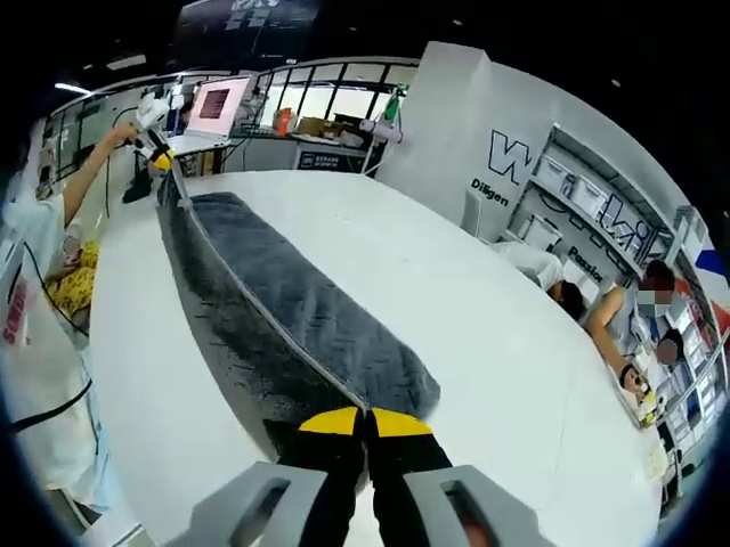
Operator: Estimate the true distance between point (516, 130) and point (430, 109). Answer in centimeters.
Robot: 99.6
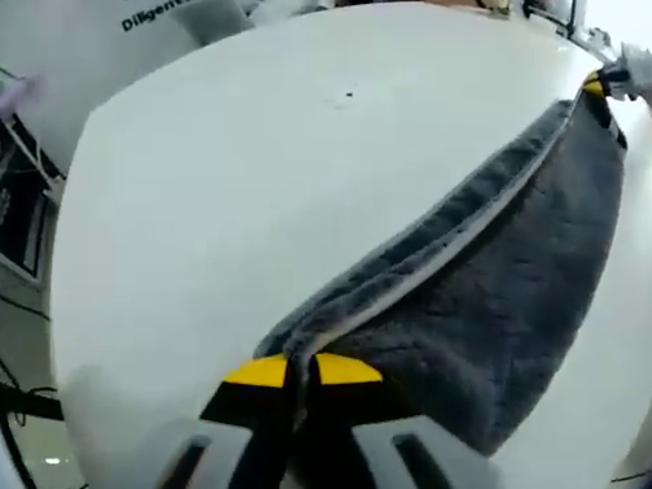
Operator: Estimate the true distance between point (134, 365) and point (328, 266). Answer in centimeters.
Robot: 19.0
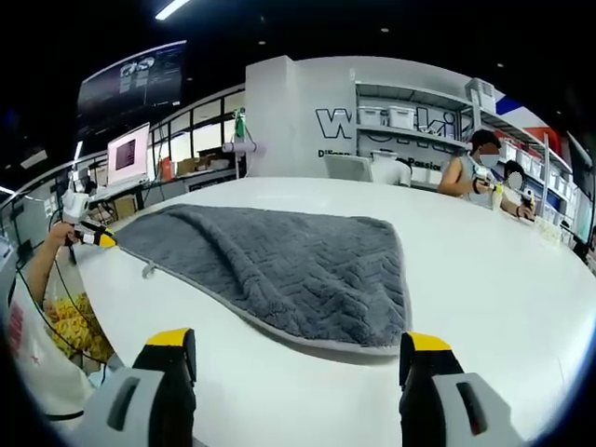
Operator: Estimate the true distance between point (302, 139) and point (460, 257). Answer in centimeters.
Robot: 278.7
